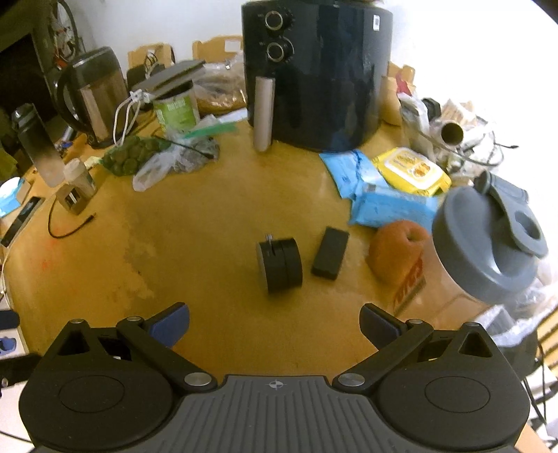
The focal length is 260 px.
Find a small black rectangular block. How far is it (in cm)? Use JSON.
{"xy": [331, 253], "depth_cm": 31.3}
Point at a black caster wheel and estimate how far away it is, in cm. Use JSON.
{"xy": [279, 264], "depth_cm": 26.3}
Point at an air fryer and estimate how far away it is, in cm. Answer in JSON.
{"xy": [313, 70], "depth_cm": 33.6}
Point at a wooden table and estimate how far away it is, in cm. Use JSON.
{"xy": [195, 244], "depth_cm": 34.8}
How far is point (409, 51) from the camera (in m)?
0.45
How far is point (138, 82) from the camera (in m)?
0.59
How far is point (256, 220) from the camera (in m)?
0.37
